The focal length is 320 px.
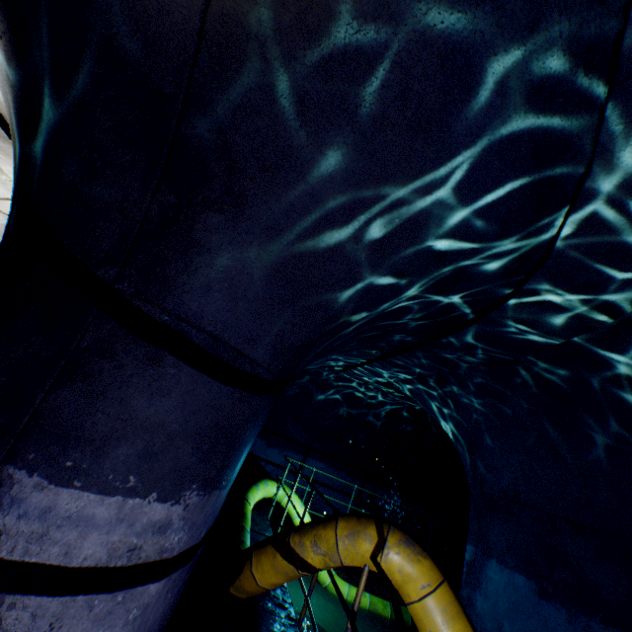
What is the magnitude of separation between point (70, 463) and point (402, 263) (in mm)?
2365

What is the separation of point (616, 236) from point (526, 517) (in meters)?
4.87

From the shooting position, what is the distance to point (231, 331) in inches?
78.3

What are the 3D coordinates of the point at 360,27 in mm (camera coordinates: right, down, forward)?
(197, -1267, 1386)

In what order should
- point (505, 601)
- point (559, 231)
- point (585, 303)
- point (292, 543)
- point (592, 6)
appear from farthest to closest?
point (505, 601)
point (292, 543)
point (585, 303)
point (559, 231)
point (592, 6)

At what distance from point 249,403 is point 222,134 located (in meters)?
1.69

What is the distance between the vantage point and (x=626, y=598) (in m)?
3.50

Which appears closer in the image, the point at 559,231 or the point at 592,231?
the point at 592,231

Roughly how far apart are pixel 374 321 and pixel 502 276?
4.18 ft

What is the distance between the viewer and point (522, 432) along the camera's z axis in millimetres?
4969

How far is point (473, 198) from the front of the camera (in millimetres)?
2041

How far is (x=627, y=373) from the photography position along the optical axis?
3158 millimetres

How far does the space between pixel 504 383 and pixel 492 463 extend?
1.90m

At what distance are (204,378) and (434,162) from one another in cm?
187

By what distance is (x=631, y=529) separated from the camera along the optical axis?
3.62m

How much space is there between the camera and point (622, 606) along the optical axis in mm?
3506

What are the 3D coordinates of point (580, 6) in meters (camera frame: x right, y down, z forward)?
(1.06, -1.25, 1.27)

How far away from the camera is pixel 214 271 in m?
1.83

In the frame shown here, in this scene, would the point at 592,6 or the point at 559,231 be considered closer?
the point at 592,6

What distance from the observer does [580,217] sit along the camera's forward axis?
1.99m

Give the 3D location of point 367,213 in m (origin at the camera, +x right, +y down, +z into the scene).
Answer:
(0.33, -0.65, 2.00)

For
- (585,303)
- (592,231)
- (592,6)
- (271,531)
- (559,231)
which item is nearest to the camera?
(592,6)
